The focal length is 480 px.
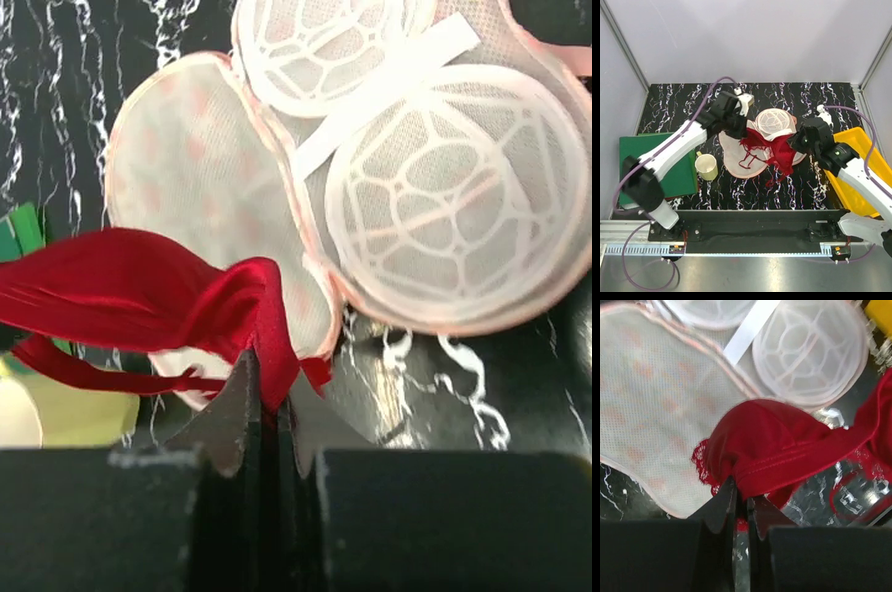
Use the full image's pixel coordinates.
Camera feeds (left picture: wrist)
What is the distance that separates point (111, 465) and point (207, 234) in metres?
0.387

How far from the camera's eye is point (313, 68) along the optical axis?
0.347 meters

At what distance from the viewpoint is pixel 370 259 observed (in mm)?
322

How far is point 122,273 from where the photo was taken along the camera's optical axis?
0.753ft

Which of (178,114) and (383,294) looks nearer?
(383,294)

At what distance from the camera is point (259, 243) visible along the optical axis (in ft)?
1.252

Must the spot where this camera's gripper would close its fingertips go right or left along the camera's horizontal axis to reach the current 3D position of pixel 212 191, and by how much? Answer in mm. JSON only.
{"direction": "left", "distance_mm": 62}

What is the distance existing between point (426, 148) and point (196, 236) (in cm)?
20.4

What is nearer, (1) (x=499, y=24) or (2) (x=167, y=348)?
(2) (x=167, y=348)

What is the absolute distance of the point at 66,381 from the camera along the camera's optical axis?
0.254 m

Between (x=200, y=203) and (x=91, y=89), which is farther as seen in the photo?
(x=91, y=89)

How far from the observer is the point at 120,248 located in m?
0.242

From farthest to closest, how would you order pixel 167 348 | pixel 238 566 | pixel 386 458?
pixel 167 348, pixel 238 566, pixel 386 458

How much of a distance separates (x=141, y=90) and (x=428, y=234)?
0.292 m

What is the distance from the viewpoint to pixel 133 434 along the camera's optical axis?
1.533 feet

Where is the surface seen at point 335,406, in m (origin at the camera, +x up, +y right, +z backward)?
(-0.082, 0.029, -0.358)

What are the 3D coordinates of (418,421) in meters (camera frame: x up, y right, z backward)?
(-0.085, 0.083, -0.329)

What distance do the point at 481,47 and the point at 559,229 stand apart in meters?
0.114

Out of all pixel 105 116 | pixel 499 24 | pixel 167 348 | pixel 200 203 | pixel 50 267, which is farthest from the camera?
pixel 105 116

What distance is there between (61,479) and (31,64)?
635mm

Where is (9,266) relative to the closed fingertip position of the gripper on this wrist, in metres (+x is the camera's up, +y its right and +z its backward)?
(0.036, -0.131, -0.078)

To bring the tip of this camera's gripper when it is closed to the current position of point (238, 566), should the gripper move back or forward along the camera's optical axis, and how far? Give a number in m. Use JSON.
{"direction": "back", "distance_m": 0.088}

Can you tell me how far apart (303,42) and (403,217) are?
0.151 metres

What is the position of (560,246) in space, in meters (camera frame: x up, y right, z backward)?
(0.026, 0.140, -0.260)

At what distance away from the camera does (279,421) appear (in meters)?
0.092

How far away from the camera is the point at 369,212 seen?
12.86 inches

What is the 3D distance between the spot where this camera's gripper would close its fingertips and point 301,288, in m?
0.218
